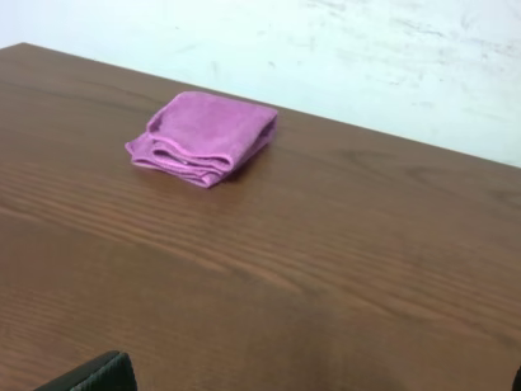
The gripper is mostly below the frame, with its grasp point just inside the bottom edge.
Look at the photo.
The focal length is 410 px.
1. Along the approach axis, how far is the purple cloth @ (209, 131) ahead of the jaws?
About 37.1 cm.
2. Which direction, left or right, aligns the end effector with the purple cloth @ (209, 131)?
Left.
